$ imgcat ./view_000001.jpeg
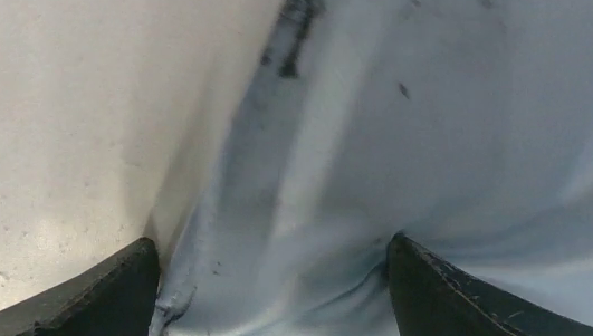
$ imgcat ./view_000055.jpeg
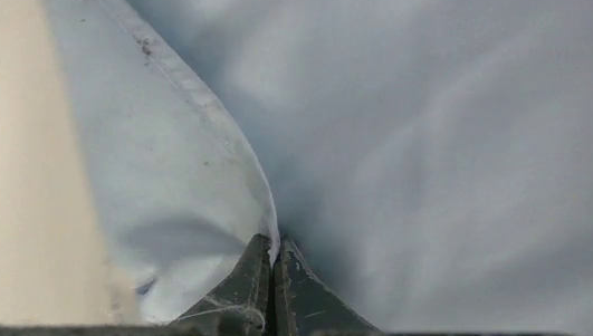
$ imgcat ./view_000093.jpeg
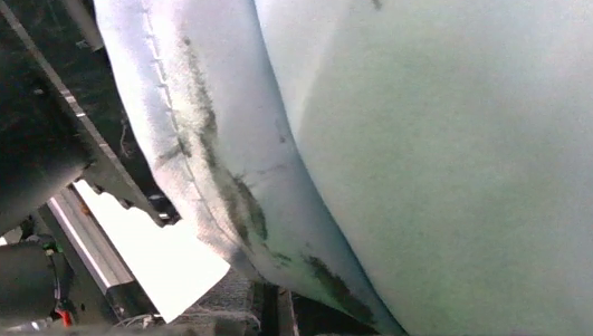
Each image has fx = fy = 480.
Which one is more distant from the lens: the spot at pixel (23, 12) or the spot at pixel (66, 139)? The spot at pixel (66, 139) sits farther back.
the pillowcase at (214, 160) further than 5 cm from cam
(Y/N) Y
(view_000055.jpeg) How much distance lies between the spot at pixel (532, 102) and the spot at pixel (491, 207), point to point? ~7.1 cm
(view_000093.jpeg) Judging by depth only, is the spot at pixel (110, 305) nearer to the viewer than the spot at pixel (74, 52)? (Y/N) N
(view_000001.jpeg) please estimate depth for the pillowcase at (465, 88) Its depth is about 13.8 cm.
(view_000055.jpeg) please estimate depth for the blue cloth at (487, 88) 30.7 cm or so.
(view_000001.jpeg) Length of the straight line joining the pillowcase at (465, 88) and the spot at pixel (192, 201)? Somewhere around 8.5 cm.
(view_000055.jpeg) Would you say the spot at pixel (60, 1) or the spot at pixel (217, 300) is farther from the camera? The spot at pixel (60, 1) sits farther back.
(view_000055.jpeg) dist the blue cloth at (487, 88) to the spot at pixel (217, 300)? Looks like 26.5 cm.
